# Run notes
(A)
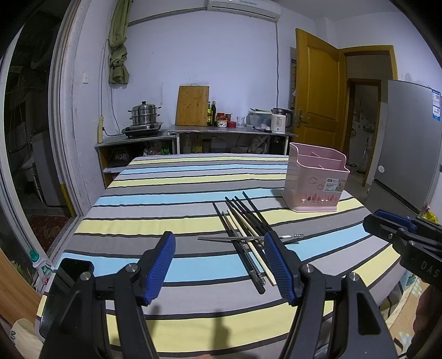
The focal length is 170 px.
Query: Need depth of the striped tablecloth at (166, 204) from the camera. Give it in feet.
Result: From the lens, the striped tablecloth at (166, 204) is about 1.2 ft away.
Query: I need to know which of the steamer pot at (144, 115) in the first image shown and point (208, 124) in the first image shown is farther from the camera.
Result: Between the steamer pot at (144, 115) in the first image shown and point (208, 124) in the first image shown, the one lying at greater depth is point (208, 124) in the first image shown.
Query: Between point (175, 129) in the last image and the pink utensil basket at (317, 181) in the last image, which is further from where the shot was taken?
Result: Comparing the pink utensil basket at (317, 181) in the last image with point (175, 129) in the last image, the object at greater depth is point (175, 129) in the last image.
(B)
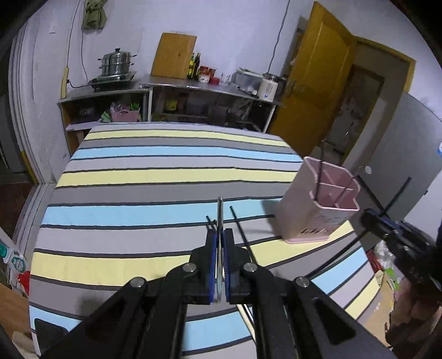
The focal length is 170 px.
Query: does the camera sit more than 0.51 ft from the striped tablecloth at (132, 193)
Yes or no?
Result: yes
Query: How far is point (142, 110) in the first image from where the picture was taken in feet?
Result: Point (142, 110) in the first image appears at a camera distance of 4.1 ft.
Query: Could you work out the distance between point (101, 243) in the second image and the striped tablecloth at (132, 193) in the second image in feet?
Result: In the real scene, point (101, 243) in the second image and the striped tablecloth at (132, 193) in the second image are separated by 0.4 ft, point to point.
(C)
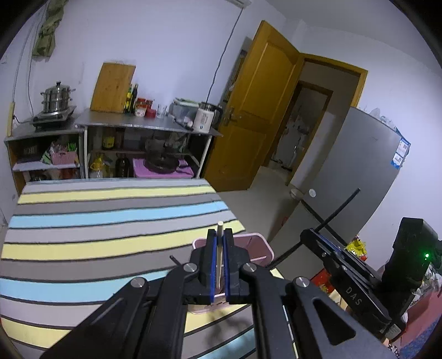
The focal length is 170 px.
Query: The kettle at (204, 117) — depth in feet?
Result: In this image, the depth of the kettle at (204, 117) is roughly 4.0 ft.
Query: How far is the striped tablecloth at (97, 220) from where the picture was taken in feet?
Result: Looking through the camera, the striped tablecloth at (97, 220) is about 1.2 ft away.
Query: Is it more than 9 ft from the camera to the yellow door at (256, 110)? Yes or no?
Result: no
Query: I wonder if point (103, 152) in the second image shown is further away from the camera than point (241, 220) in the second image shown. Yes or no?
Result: yes
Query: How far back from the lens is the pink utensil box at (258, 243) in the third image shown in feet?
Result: The range from the camera to the pink utensil box at (258, 243) in the third image shown is 1.1 ft.
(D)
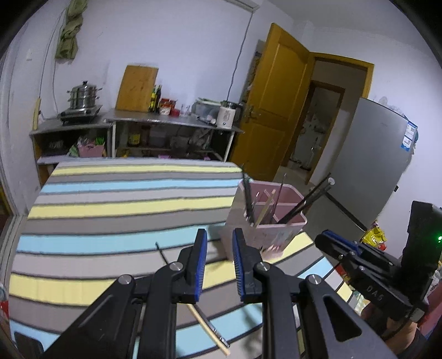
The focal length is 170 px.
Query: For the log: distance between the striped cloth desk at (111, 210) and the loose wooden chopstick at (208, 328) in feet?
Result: The distance from the striped cloth desk at (111, 210) to the loose wooden chopstick at (208, 328) is 1.1 ft.
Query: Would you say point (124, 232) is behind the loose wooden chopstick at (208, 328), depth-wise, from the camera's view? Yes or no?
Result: yes
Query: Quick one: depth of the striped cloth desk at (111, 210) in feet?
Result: The striped cloth desk at (111, 210) has a depth from the camera of 1.1 ft.
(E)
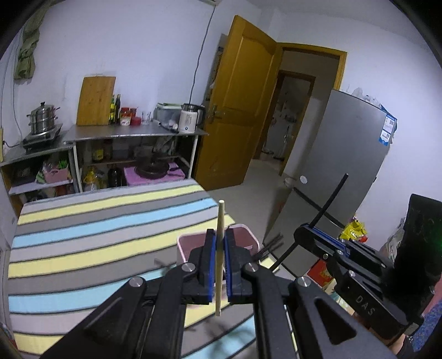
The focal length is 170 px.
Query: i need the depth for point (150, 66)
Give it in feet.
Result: Point (150, 66) has a depth from the camera of 3.7 ft.
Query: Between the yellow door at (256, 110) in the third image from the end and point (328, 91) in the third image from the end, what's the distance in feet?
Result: The distance from the yellow door at (256, 110) in the third image from the end to point (328, 91) in the third image from the end is 5.7 ft.
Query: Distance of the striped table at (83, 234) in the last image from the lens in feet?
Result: The z-distance from the camera to the striped table at (83, 234) in the last image is 1.1 ft.
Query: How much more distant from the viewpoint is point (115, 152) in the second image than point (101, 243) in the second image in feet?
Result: The camera's distance to point (115, 152) in the second image is greater than its distance to point (101, 243) in the second image by 0.5 ft.
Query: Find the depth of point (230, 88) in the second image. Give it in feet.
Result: Point (230, 88) in the second image appears at a camera distance of 4.3 ft.
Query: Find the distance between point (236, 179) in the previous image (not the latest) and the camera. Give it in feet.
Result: The distance from the camera to point (236, 179) in the previous image (not the latest) is 2.1 ft.
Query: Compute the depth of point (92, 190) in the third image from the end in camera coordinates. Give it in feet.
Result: Point (92, 190) in the third image from the end is at a depth of 1.4 ft.
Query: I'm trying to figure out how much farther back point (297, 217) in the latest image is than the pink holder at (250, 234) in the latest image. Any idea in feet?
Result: Subtracting the depth of the pink holder at (250, 234) in the latest image from that of point (297, 217) in the latest image gives 2.7 ft.
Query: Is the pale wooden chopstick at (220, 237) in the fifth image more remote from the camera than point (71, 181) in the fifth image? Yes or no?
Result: no
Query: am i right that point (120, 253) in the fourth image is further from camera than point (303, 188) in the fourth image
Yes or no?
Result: no
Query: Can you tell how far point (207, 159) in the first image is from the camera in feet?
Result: Seen from the camera, point (207, 159) in the first image lies at a depth of 2.2 ft.
